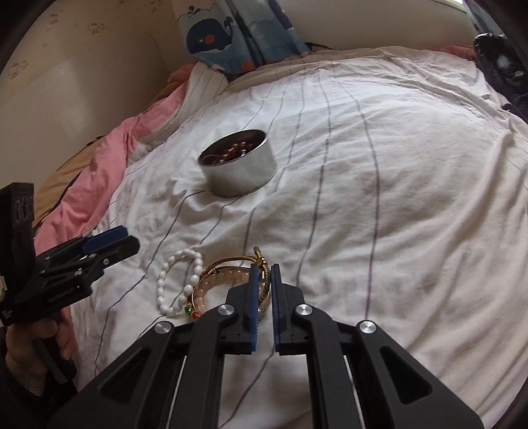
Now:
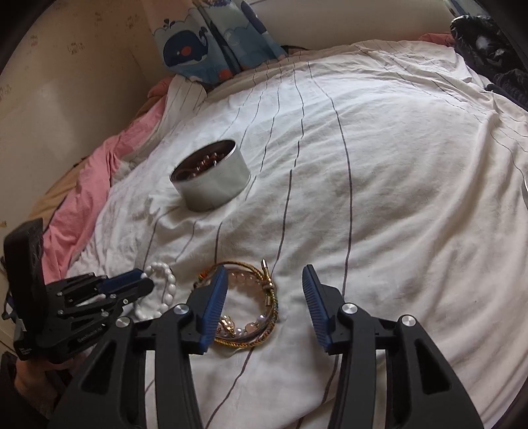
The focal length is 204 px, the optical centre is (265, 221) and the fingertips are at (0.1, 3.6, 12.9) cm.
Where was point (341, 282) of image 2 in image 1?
[367, 272]
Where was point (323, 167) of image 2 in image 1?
[353, 166]
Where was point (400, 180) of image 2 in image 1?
[422, 186]
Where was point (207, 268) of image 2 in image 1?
[236, 252]
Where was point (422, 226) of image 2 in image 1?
[439, 229]
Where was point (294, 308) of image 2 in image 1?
[323, 294]
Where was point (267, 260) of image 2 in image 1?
[298, 248]
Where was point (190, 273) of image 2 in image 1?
[218, 256]
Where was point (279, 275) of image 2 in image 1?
[309, 262]
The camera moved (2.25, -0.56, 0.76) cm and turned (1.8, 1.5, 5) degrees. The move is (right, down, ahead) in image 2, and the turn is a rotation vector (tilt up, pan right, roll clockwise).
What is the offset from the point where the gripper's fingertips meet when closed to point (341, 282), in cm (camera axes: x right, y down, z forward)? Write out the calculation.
Match in image 1: (367, 272)
Lens distortion: too large to triangulate
Depth ~ 12.0 cm
Right of the camera ~ 4.9 cm
Down from the camera ~ 3.9 cm
From the fingertips = (right, down, depth) - fingertips = (4.9, 3.9, 12.0) - (0.1, 3.6, 12.9) = (4.8, 0.3, -0.9) cm
Between the fingers? maybe
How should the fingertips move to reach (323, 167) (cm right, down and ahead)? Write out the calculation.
Match in image 1: (353, 166)
Lens distortion: too large to triangulate
Depth ~ 17.6 cm
Right of the camera ~ 5.3 cm
Down from the camera ~ -5.0 cm
From the fingertips = (right, down, depth) - fingertips = (5.3, -5.0, 17.6) - (0.1, 3.6, 12.9) = (5.2, -8.6, 4.7) cm
Between the fingers? no
